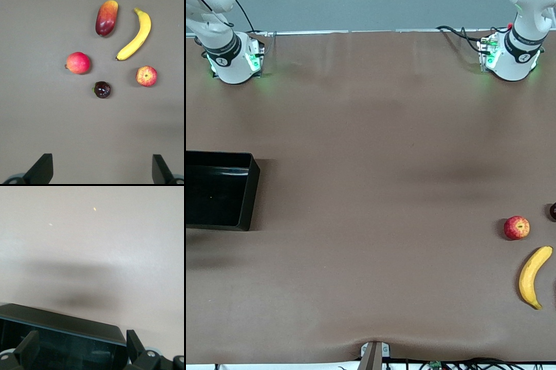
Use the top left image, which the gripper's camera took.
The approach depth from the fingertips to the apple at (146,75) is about 40.3 centimeters.
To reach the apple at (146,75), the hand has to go right.
